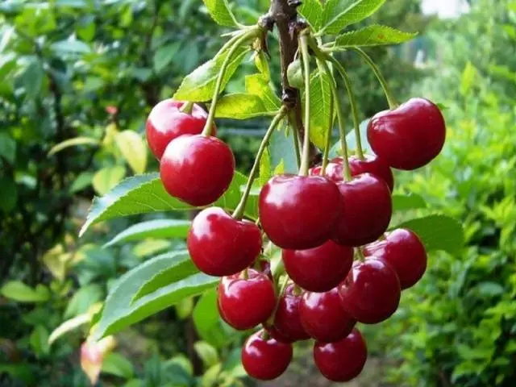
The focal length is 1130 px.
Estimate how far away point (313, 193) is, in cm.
27.9
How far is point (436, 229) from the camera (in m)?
0.367
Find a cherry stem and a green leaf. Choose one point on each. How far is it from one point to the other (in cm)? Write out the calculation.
Cherry stem: pixel (307, 104), depth ~ 29.0 cm
Green leaf: pixel (155, 199), depth ~ 34.0 cm
Difference in the image plane ~ 5.0 cm
Depth difference = 34.0 - 29.0 = 5.0 cm
Total distance = sqrt(difference in the image plane**2 + depth difference**2) = sqrt(5.0**2 + 5.0**2) = 7.1 cm
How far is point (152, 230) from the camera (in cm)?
40.8
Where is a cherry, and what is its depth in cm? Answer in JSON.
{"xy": [408, 134], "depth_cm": 30.4}
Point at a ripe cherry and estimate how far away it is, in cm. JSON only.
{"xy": [299, 210], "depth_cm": 27.8}
